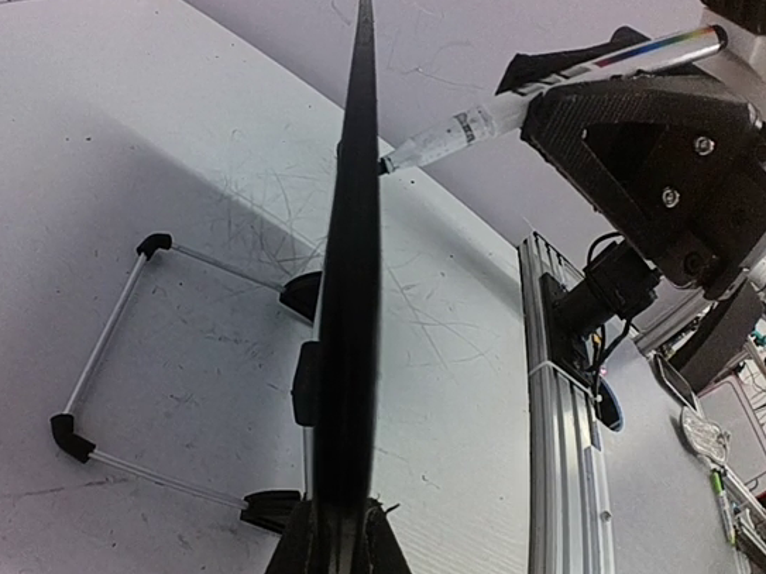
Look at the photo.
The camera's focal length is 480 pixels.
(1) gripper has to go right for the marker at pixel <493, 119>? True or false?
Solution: True.
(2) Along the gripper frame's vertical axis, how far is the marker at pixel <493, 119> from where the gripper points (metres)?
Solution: up: 0.07
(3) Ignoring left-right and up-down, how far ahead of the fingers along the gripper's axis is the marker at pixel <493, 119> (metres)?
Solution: 0.06
